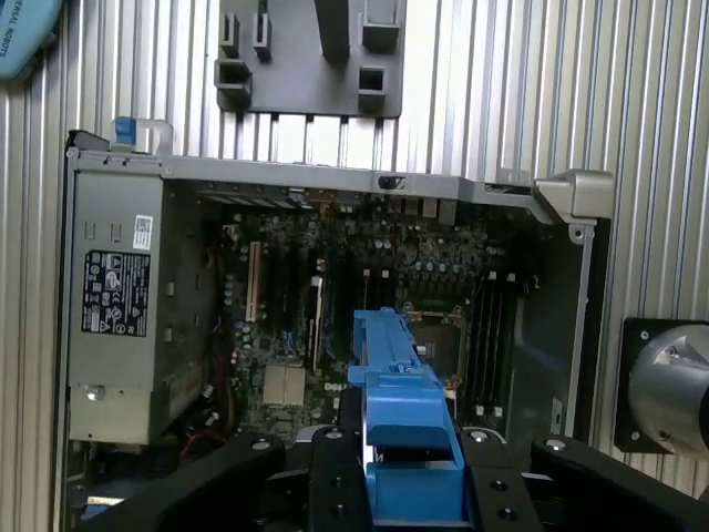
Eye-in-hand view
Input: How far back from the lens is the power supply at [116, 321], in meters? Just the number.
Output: 0.337
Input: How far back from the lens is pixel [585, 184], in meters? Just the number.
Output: 0.332
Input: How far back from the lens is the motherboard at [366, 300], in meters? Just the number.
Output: 0.476
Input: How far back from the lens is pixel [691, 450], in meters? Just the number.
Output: 0.467
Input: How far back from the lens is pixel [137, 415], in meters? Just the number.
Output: 0.343
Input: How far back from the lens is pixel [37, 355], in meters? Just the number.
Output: 0.514
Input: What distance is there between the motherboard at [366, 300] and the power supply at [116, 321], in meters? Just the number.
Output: 0.241
